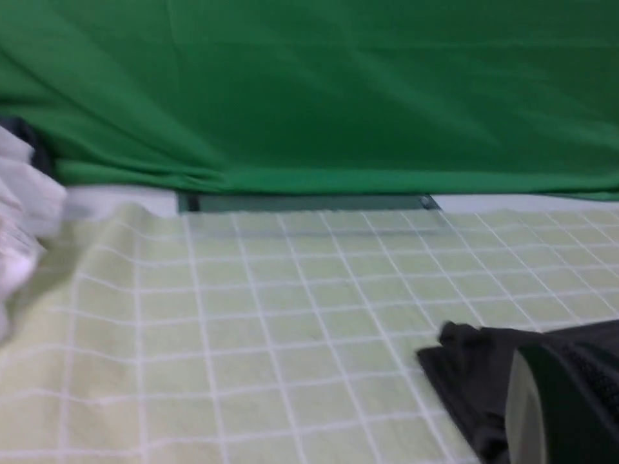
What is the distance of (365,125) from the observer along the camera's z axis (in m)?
0.674

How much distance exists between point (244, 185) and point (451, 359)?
0.311 m

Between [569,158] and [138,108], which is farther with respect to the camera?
[569,158]

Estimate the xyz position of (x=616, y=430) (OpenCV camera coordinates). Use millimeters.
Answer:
(47, 30, 87)

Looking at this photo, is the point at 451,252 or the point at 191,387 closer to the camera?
the point at 191,387

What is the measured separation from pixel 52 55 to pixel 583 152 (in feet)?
2.079

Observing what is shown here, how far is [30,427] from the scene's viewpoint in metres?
0.352

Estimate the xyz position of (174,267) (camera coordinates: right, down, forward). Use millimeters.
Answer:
(-120, 31, 523)

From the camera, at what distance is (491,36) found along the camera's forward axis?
25.44 inches

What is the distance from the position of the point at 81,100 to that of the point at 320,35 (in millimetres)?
250

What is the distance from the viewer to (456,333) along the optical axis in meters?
0.428

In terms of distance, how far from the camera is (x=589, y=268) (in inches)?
24.05

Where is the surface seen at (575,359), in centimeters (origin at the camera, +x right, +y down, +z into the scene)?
(4.9, 2.3, 10.5)

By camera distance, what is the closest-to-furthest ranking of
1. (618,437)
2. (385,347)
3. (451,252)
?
1. (618,437)
2. (385,347)
3. (451,252)

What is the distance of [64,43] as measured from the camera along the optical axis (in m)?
0.568

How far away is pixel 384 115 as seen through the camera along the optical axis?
2.205 feet

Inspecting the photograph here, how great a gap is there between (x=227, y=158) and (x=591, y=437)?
0.601 m

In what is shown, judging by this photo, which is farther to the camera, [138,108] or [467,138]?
[467,138]

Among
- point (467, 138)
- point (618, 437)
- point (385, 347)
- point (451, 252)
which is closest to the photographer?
point (618, 437)

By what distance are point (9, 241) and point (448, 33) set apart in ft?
1.562

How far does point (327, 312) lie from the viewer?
493mm

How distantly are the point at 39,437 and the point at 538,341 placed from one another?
1.197ft

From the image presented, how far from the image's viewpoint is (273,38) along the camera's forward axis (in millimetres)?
602
